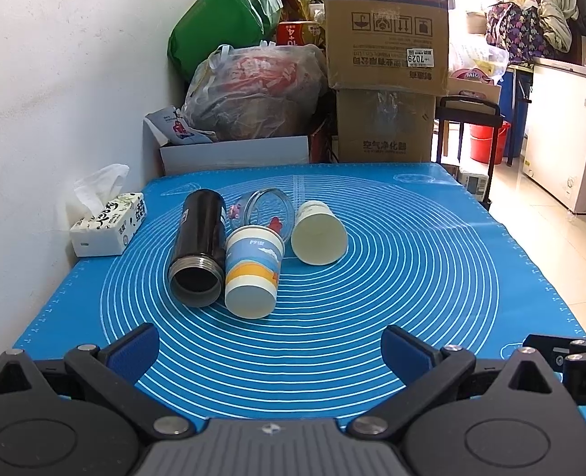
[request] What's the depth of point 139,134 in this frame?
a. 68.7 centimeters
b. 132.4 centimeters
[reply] a
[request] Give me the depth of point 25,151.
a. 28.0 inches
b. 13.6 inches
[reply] b
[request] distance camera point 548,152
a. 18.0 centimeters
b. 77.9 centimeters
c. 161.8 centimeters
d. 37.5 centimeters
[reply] c
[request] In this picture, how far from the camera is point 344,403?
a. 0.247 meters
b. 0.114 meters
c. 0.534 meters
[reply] a
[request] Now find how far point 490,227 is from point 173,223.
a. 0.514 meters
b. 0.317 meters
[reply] a
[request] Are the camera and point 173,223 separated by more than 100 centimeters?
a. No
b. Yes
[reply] a
